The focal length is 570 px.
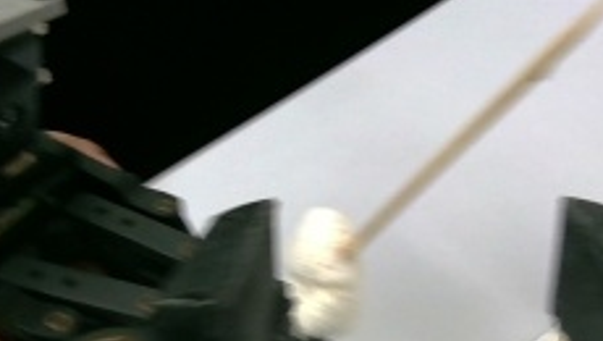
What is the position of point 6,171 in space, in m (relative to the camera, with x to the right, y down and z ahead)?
(-0.078, 0.001, 0.163)

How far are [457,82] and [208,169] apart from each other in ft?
0.660

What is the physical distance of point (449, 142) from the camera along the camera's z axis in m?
0.336

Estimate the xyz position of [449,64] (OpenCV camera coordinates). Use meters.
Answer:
(0.109, -0.078, 0.412)

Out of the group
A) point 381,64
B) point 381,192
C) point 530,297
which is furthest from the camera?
point 381,64

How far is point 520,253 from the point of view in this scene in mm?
247

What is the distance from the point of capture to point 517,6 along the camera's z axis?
437 mm

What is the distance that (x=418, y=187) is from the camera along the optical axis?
0.319 m

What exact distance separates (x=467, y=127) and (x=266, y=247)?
0.271m

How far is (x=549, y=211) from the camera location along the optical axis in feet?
0.847

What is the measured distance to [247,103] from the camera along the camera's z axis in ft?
3.090

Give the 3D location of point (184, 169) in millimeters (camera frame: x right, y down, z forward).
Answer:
(-93, 0, 477)

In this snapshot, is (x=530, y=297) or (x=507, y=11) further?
(x=507, y=11)

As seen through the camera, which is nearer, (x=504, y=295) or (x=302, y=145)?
(x=504, y=295)

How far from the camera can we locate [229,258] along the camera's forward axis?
0.083 metres

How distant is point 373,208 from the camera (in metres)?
0.322

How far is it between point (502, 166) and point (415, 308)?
0.322 ft

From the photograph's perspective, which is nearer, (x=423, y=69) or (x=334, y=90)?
(x=423, y=69)

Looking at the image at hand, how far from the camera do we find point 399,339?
9.52 inches

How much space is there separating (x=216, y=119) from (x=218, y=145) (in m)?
0.465

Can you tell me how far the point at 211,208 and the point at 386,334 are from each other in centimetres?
19.1

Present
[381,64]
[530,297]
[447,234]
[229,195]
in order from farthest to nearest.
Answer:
[381,64] → [229,195] → [447,234] → [530,297]

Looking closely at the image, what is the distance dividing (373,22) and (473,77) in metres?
0.586
